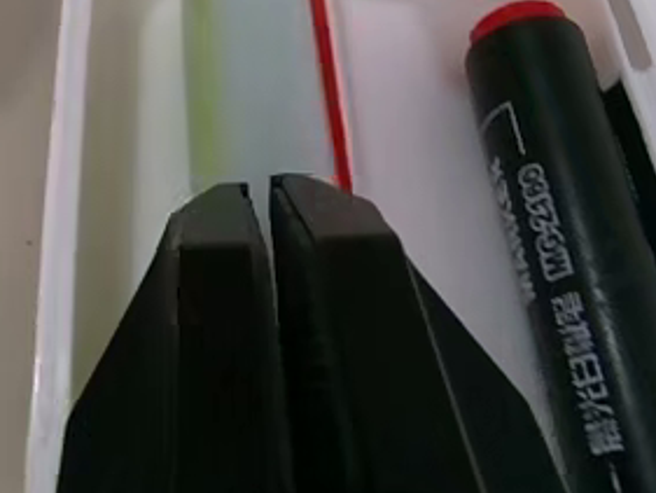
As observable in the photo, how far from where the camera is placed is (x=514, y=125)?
5.94 inches

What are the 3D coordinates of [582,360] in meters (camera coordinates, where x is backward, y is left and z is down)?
(-0.138, -0.035, 0.016)

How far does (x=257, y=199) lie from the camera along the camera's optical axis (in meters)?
0.11

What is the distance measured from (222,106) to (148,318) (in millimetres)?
54

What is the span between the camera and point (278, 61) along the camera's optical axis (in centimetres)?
12.8

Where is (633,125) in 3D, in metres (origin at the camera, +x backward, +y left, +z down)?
(-0.161, -0.050, -0.021)

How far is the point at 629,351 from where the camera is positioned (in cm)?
13.6

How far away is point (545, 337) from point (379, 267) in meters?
0.07

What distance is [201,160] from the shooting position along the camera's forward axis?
12.4 cm

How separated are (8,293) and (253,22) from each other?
0.05m

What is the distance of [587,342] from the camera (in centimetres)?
13.8

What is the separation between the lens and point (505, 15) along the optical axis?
157 millimetres

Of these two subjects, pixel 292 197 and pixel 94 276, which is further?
pixel 94 276

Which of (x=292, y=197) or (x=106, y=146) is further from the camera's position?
(x=106, y=146)

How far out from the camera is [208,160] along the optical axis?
0.12m

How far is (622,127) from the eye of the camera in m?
0.16

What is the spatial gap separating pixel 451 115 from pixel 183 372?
10.3cm

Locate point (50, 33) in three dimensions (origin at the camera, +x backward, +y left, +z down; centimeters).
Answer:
(-14.7, 4.6, -3.5)

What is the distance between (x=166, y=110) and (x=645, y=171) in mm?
78

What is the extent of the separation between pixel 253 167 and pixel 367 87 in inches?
1.90
